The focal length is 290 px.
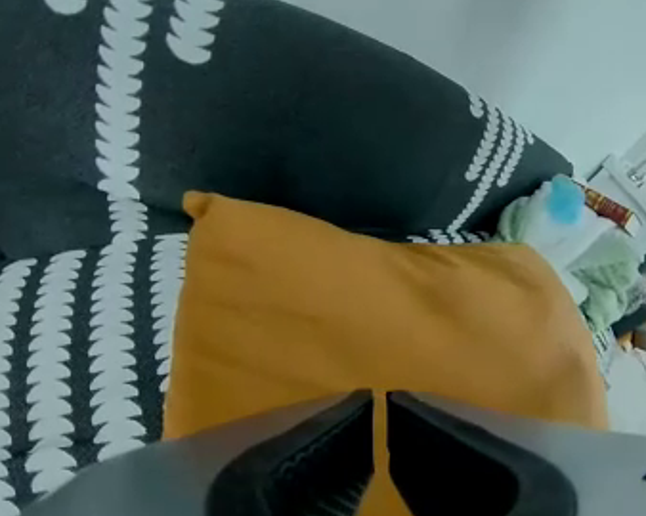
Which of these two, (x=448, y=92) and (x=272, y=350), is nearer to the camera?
(x=272, y=350)

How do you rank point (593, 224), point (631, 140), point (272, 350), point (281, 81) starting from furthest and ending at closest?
point (631, 140) > point (593, 224) > point (281, 81) > point (272, 350)

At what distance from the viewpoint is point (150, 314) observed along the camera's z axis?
11.98 inches

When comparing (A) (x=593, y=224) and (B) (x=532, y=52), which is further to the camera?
(A) (x=593, y=224)

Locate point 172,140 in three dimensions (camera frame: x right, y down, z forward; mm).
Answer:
(-165, -124, 291)

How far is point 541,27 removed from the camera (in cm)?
37.1

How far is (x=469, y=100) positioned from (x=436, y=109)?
3.73 inches

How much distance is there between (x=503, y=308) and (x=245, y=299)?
24.1cm

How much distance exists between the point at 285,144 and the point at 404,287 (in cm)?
23.2

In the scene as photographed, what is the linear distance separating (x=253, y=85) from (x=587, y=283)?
2.943 feet

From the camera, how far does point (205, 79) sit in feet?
0.876

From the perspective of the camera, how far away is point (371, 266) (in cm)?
25.1

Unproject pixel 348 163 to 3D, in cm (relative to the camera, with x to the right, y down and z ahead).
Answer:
(3.5, -13.8, 40.8)

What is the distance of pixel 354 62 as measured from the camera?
0.322m

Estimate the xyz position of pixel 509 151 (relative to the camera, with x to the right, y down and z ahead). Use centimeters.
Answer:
(41.4, -24.4, 54.1)

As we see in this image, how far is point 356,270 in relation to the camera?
9.61 inches

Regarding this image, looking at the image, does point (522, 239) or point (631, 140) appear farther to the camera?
point (631, 140)

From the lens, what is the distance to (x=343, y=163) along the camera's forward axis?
0.404m

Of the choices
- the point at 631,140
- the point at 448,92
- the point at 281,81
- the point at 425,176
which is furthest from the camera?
the point at 631,140

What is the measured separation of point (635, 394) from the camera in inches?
40.65

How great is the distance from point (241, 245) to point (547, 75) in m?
0.749

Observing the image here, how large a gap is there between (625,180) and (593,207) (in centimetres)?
72.5

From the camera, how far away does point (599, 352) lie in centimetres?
57.1
